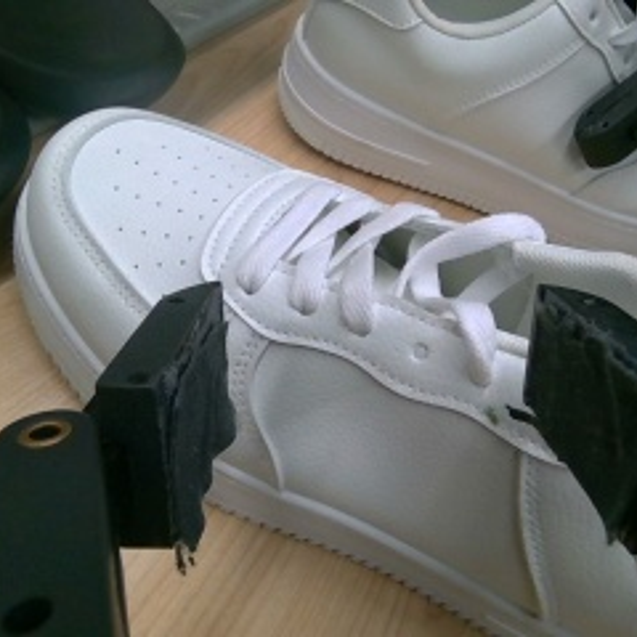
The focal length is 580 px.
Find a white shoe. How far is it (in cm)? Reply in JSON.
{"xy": [386, 460], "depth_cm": 15.2}
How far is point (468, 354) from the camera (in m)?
0.14
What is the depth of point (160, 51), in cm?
24.1
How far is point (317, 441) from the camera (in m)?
0.16
